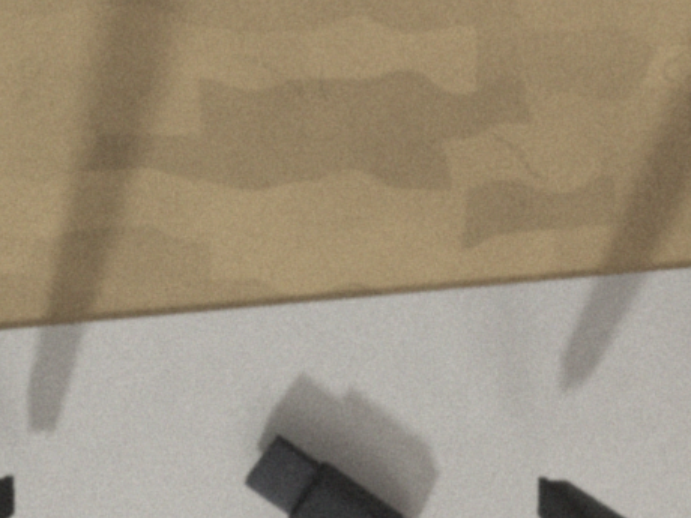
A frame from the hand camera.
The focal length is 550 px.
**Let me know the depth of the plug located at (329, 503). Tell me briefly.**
4.5 inches or so.

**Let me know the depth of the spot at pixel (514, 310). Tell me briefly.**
Looks like 5.0 inches.

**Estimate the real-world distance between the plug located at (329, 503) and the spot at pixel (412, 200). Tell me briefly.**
Just about 2.7 inches.

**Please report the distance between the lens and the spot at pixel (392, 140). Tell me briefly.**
Looks like 4.9 inches.

